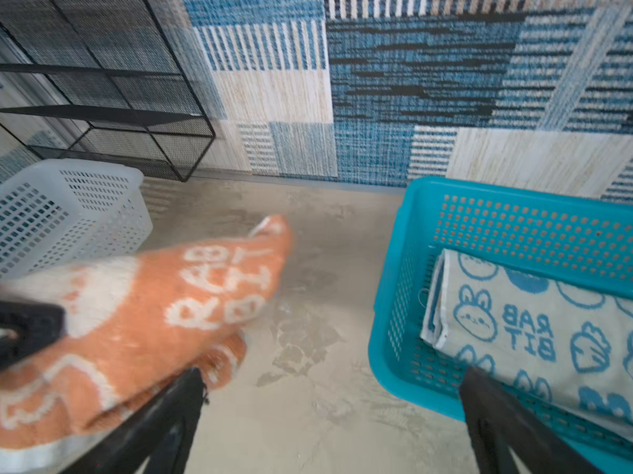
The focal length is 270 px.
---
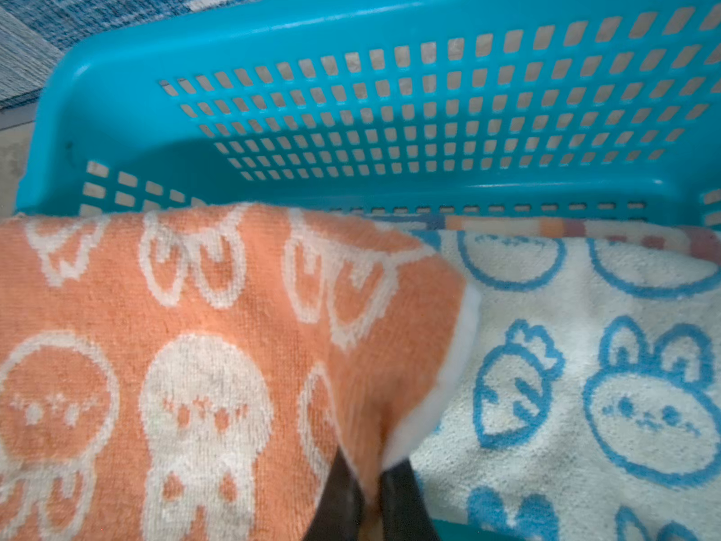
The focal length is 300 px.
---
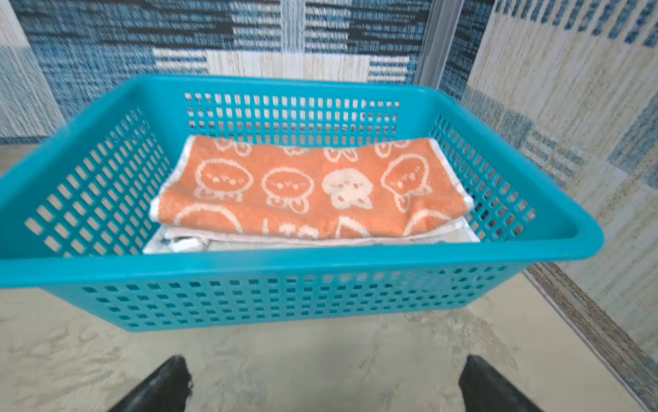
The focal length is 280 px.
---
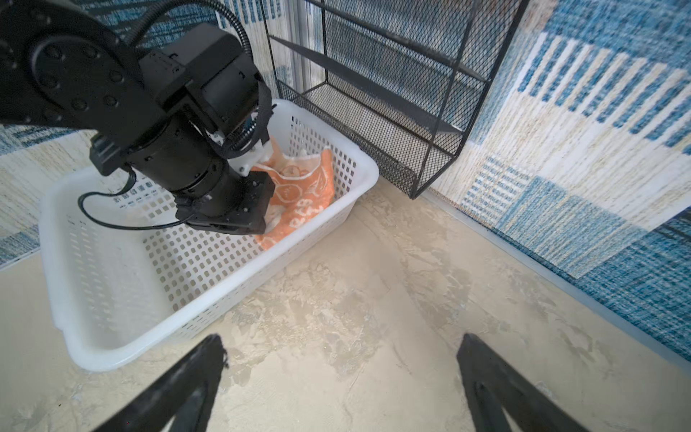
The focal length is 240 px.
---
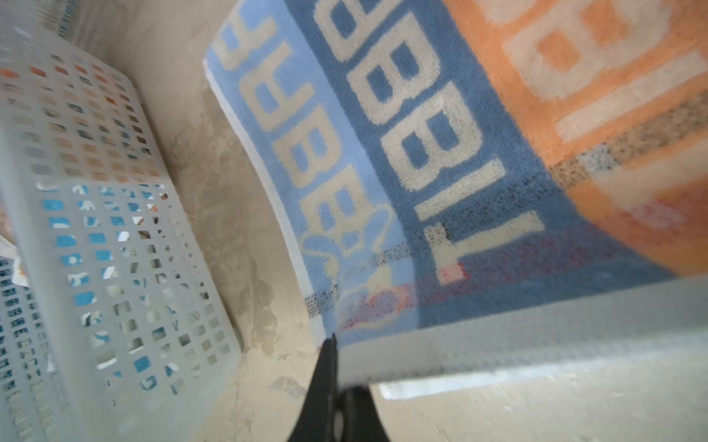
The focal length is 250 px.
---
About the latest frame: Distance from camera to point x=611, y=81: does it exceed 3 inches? yes
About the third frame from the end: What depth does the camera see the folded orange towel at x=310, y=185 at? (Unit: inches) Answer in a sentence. The depth at the folded orange towel at x=310, y=185 is 11.0 inches.
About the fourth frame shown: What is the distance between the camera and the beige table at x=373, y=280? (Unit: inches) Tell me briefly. The beige table at x=373, y=280 sits 13.7 inches from the camera.
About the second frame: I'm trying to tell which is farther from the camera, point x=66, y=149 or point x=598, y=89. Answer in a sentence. From the camera's viewpoint, the farther of point x=66, y=149 and point x=598, y=89 is point x=66, y=149.
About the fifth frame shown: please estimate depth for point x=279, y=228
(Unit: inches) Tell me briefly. The camera sees point x=279, y=228 at a depth of 7.1 inches.
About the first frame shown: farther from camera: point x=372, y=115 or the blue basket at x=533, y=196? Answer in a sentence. Between point x=372, y=115 and the blue basket at x=533, y=196, the one lying at greater depth is point x=372, y=115.
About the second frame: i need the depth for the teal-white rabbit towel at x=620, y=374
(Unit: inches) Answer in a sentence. The image puts the teal-white rabbit towel at x=620, y=374 at a depth of 5.2 inches.
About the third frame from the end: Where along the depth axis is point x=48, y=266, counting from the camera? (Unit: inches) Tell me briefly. The range from the camera to point x=48, y=266 is 4.7 inches.
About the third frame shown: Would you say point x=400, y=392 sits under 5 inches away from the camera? no
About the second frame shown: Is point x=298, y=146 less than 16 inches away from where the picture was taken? yes
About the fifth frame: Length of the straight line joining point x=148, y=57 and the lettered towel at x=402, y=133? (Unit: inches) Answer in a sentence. The distance of point x=148, y=57 from the lettered towel at x=402, y=133 is about 10.1 inches.
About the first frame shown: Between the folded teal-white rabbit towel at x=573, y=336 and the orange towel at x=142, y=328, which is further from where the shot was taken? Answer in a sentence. When the orange towel at x=142, y=328 and the folded teal-white rabbit towel at x=573, y=336 are compared by camera distance, the farther is the folded teal-white rabbit towel.
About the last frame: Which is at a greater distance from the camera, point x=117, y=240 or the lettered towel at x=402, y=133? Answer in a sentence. Looking at point x=117, y=240 and the lettered towel at x=402, y=133, the one further back is point x=117, y=240.
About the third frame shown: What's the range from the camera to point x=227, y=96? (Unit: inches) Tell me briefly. The camera is separated from point x=227, y=96 by 12.6 inches.
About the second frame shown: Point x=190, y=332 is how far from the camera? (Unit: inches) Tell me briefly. Point x=190, y=332 is at a depth of 4.2 inches.
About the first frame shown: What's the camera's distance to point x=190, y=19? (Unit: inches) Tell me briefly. The camera sees point x=190, y=19 at a depth of 16.5 inches.
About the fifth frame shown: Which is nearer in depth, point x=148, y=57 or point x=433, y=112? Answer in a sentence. Looking at point x=148, y=57 and point x=433, y=112, the camera sits closer to point x=433, y=112.
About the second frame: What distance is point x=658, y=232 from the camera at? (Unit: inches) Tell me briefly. In camera coordinates, point x=658, y=232 has a depth of 5.8 inches.
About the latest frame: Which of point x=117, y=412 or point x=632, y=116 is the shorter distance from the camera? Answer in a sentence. Between point x=117, y=412 and point x=632, y=116, the lens is nearest to point x=632, y=116.
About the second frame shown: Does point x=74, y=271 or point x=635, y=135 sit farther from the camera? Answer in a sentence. Of point x=74, y=271 and point x=635, y=135, the more distant from the viewpoint is point x=635, y=135.
